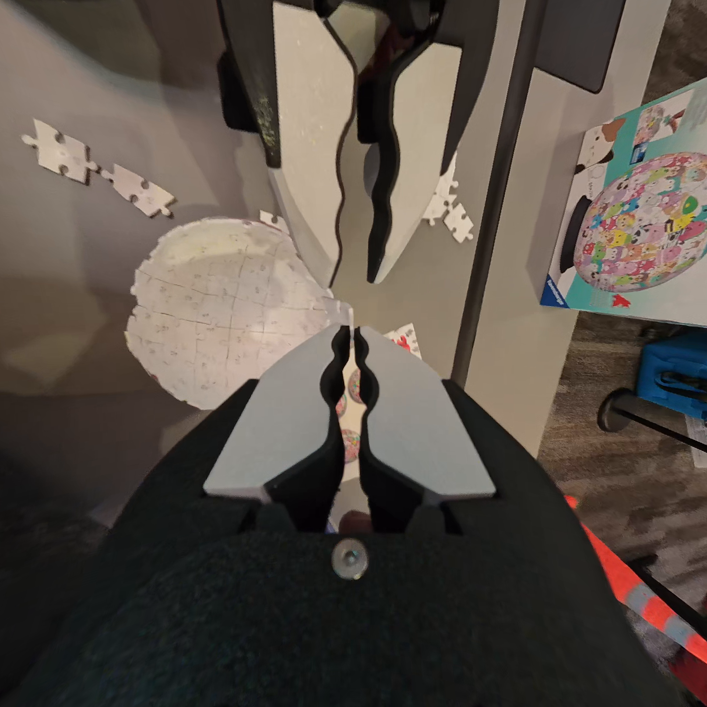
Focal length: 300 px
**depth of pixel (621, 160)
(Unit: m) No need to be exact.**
0.29 meters.

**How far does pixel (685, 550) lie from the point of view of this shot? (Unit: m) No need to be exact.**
2.26 meters.

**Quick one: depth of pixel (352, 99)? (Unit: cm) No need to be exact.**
10 centimeters.

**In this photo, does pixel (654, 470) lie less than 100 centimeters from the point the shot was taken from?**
No.

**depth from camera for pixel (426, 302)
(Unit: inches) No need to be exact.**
13 inches.

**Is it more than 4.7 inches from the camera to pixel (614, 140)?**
Yes.

